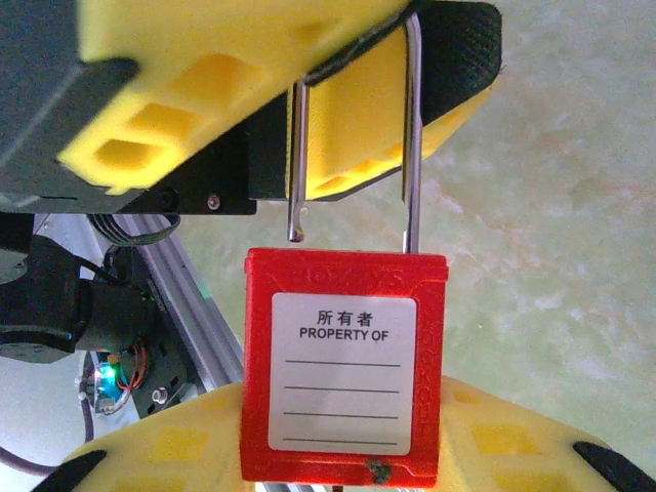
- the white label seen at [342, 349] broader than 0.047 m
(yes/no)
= No.
